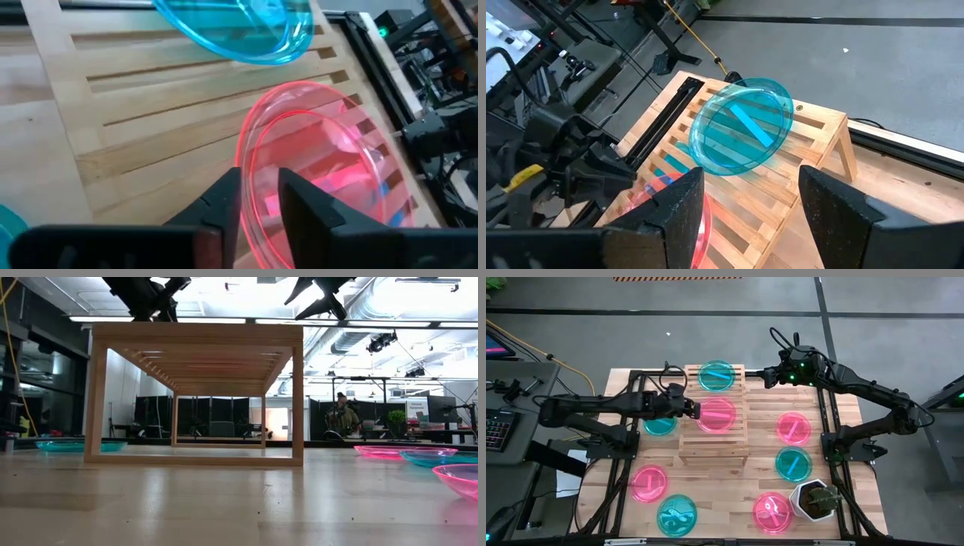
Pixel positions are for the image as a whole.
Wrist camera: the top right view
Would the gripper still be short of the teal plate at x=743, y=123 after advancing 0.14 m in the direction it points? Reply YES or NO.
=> YES
